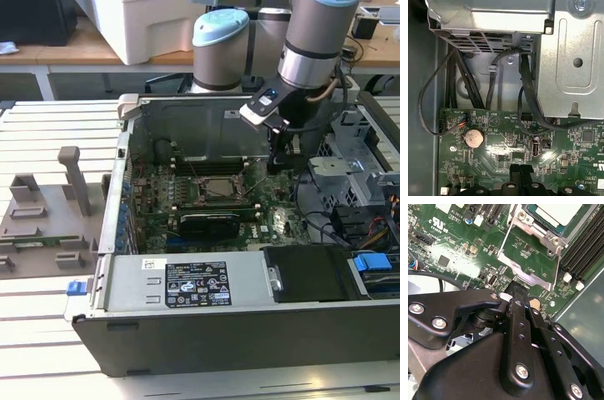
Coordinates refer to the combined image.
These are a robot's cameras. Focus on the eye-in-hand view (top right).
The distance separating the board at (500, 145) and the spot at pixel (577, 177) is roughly 9.4 cm.
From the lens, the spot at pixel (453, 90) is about 22.3 cm away.
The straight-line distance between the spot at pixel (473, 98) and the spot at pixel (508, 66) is 5.4 cm.
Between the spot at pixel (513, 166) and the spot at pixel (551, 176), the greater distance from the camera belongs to the spot at pixel (551, 176).
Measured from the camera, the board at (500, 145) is 21.0 cm away.
